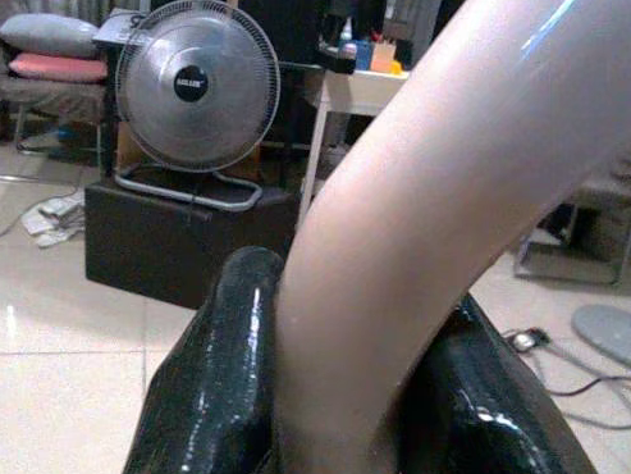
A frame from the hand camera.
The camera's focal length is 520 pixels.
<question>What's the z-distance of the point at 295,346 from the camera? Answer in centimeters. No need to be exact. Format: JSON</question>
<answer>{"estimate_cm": 6}</answer>
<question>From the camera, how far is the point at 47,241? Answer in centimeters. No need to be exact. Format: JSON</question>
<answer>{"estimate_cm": 145}</answer>
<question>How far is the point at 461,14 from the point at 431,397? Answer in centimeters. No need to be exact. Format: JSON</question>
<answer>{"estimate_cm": 5}</answer>
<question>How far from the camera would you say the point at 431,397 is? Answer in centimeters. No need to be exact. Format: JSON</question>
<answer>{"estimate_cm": 6}</answer>
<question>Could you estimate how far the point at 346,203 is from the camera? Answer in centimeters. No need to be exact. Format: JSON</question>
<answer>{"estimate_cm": 6}</answer>
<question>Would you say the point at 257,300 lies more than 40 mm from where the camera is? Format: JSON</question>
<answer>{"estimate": true}</answer>
